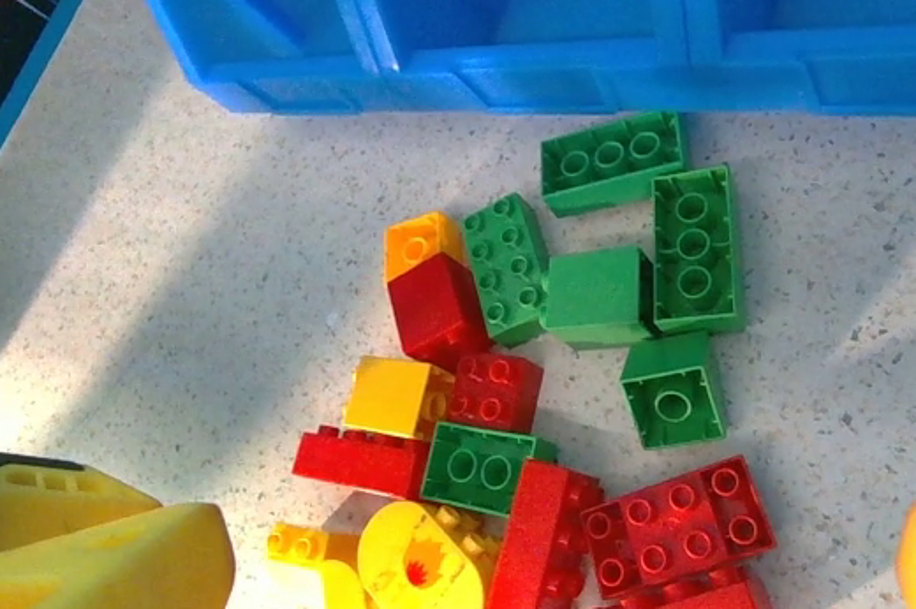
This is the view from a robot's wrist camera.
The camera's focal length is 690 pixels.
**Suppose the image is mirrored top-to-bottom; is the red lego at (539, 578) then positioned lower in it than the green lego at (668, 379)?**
no

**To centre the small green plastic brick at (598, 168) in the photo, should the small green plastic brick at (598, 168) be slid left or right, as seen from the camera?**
left

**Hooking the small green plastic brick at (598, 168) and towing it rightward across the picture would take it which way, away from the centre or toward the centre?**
away from the centre

